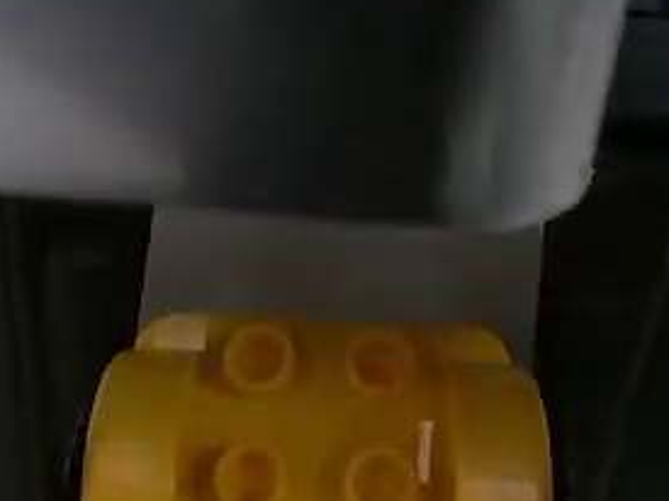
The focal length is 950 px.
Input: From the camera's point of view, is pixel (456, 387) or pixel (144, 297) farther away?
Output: Pixel (144, 297) is deeper.
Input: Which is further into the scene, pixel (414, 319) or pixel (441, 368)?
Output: I think pixel (414, 319).
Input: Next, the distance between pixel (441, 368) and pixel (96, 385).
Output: About 42 mm, straight-line.
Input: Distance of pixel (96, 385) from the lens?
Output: Somewhere near 114 mm.
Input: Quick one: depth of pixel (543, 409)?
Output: 107 mm from the camera.
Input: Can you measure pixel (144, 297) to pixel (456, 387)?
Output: Straight line: 69 mm.
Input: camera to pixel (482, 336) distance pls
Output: About 117 mm.
